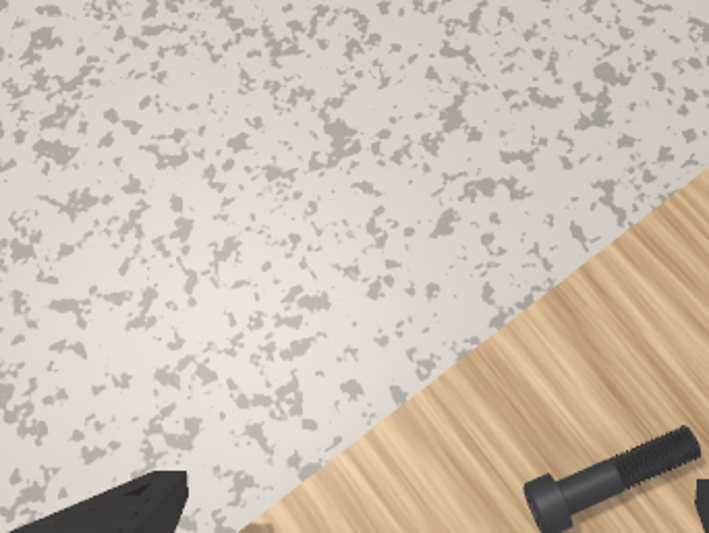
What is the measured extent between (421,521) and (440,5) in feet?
0.344

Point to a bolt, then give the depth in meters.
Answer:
(606,480), 0.134 meters

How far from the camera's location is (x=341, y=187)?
0.534ft

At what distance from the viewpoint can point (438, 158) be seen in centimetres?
16.3

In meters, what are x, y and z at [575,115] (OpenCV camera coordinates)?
(0.045, -0.031, 0.162)

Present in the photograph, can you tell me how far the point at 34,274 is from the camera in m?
0.164

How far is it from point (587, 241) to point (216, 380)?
74 millimetres

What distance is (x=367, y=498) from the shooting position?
14.4 centimetres

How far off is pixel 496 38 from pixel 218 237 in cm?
7.1

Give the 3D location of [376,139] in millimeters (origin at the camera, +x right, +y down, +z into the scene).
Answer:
(4, -26, 165)

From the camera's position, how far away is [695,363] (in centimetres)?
14.5

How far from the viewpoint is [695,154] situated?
0.515 ft

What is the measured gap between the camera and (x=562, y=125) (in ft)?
0.531

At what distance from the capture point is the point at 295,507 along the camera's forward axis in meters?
0.145
